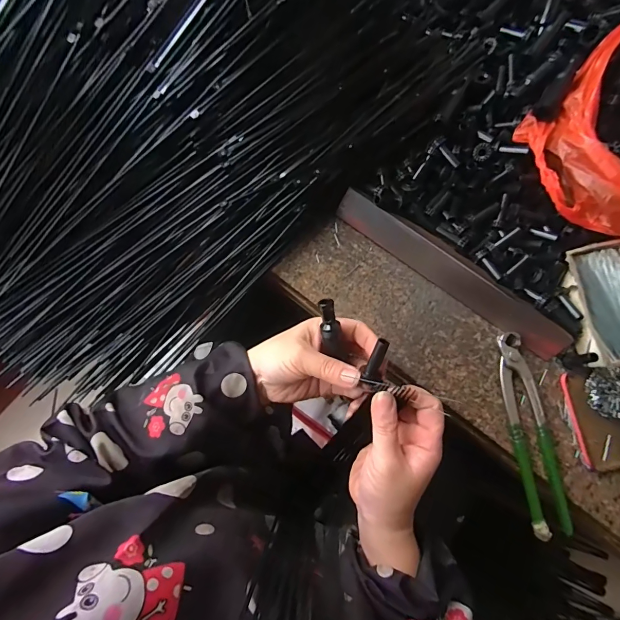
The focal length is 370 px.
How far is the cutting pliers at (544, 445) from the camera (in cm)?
38.0
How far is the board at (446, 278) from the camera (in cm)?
40.6
